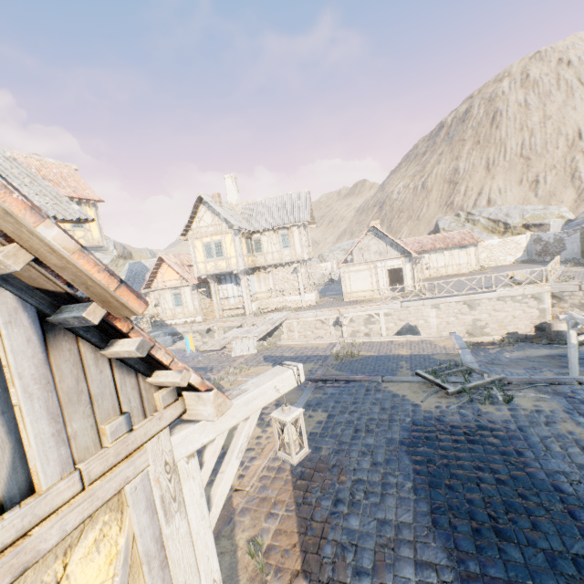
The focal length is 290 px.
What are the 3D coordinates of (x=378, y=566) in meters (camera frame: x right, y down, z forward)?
(1.11, 3.53, 3.75)

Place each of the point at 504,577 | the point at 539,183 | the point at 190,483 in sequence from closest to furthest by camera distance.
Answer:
the point at 190,483 → the point at 504,577 → the point at 539,183

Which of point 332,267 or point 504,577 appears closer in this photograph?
point 504,577

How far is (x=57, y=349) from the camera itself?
1.53 m

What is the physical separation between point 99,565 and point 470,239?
35.8m

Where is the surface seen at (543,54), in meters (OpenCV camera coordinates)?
(63.49, -60.04, 73.75)

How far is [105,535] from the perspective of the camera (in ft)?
5.36

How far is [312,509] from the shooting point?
15.6 feet

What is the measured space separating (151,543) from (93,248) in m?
22.2

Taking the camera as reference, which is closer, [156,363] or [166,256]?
[156,363]

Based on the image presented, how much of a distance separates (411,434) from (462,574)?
2.77 metres

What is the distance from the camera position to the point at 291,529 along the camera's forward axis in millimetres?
4449

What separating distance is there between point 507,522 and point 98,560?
506cm

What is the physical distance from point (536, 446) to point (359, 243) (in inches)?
777

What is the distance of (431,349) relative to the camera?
10.9 meters

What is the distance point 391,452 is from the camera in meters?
5.79

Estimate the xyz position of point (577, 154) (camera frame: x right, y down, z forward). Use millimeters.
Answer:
(49652, -23912, 50844)

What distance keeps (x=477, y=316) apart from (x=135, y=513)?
22.4 m

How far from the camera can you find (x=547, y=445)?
5.34 meters

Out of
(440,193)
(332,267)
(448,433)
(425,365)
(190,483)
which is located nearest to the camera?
(190,483)

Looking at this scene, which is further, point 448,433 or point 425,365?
point 425,365

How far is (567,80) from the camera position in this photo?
6400cm

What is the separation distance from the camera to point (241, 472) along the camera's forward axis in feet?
19.3
